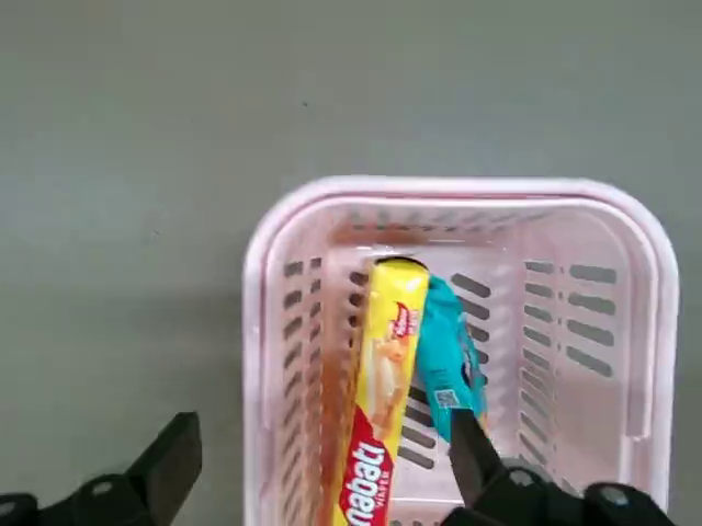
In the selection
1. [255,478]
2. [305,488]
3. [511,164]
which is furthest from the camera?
[511,164]

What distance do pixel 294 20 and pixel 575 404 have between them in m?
0.34

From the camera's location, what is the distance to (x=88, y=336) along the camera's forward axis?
360 mm

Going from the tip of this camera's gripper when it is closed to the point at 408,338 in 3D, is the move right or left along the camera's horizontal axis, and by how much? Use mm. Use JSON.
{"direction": "right", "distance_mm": 42}

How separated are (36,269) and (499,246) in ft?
1.27

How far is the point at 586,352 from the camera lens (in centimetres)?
24.1

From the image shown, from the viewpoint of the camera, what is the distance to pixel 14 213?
35.7cm

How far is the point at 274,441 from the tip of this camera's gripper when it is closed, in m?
0.08

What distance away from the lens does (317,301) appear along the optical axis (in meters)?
0.32

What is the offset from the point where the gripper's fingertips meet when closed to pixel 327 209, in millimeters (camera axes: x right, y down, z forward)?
(-3, -81, 48)

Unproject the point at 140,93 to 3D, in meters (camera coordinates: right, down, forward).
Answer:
(-0.175, -0.142, 0.348)

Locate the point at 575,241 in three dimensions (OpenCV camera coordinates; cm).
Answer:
(12.7, -1.3, 24.0)

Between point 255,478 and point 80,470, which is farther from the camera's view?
point 80,470

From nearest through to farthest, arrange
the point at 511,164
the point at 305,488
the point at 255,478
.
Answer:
the point at 255,478, the point at 305,488, the point at 511,164

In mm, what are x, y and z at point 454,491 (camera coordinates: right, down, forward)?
(86, 191, 355)

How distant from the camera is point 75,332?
0.36m

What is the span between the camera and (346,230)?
12.34 inches

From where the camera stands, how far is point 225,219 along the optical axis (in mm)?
351

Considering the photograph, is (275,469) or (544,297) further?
(544,297)

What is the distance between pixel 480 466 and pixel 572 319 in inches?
7.19

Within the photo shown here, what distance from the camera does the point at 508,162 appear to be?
0.34 metres

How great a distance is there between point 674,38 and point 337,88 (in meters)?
0.27

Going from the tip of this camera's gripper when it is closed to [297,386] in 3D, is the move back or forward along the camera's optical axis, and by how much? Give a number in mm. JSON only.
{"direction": "forward", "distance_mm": 102}

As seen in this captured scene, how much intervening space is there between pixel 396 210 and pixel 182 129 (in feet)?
0.74

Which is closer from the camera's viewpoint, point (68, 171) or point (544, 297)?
point (544, 297)

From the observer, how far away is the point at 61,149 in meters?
0.35

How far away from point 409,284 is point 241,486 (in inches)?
9.76
